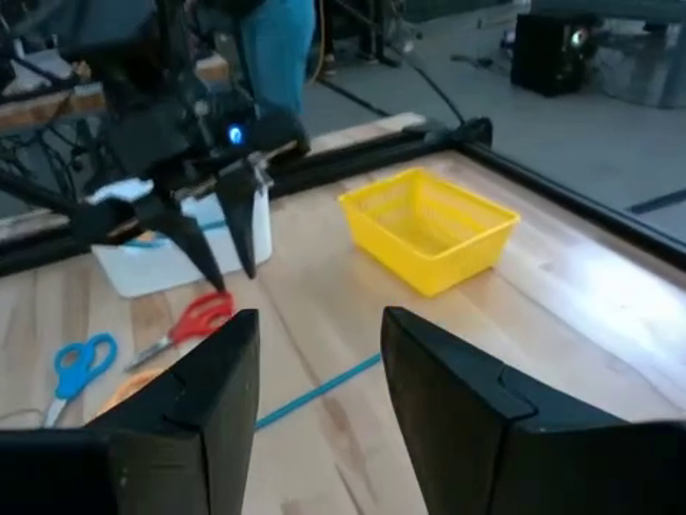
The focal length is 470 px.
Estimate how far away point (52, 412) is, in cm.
38.7
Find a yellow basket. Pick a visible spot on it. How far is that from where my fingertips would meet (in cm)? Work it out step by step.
Where the fingertips would meet: pixel (331, 333), depth ~ 10.9 cm
Yellow basket: pixel (426, 226), depth ~ 53.4 cm
Forward = object depth - fingertip depth = 53.4 - 10.9 = 42.5 cm
Right of the fingertips ~ 15.0 cm
Down from the fingertips ~ -5.0 cm
Straight-line distance = sqrt(forward**2 + right**2 + down**2) = sqrt(42.5**2 + 15.0**2 + (-5.0)**2) = 45.3 cm
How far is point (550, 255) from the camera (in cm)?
46.9
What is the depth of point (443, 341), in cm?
8.8
